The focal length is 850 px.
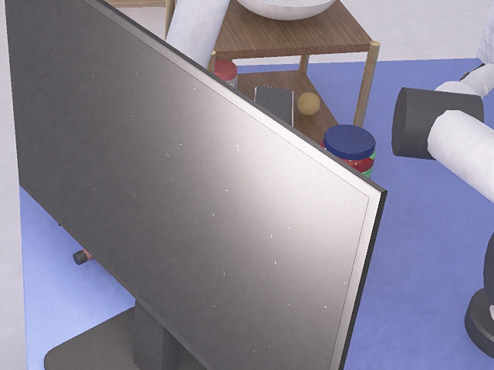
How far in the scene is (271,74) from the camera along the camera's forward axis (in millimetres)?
1676

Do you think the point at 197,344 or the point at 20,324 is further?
the point at 20,324

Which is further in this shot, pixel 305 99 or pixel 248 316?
pixel 305 99

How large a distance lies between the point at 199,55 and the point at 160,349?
0.424m

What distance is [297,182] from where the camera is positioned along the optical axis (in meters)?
0.679

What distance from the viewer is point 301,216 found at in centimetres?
69.1

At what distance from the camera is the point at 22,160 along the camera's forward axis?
108.6 cm

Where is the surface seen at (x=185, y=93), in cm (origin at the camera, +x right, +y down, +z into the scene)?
(-5.4, -8.1, 75.5)

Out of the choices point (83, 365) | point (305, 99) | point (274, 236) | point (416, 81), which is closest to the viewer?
point (274, 236)

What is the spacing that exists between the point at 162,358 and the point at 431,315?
0.413 meters

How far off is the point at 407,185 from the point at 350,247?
32.08 inches

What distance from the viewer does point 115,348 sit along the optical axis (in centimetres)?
108.6

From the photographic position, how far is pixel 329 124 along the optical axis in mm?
1550

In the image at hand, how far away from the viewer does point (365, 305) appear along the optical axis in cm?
120.6

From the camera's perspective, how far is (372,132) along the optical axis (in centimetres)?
156.9

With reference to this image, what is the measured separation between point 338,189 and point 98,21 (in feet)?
1.059

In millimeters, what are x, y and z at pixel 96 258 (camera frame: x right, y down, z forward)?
(-180, 88, 1020)

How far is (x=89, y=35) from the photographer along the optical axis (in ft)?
2.780

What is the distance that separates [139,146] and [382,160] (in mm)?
737

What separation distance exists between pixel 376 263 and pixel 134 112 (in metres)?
0.574

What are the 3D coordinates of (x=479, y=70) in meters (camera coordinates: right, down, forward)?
(0.359, -0.177, 1.311)

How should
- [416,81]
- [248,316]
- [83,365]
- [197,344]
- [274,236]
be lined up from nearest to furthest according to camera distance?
[274,236]
[248,316]
[197,344]
[83,365]
[416,81]
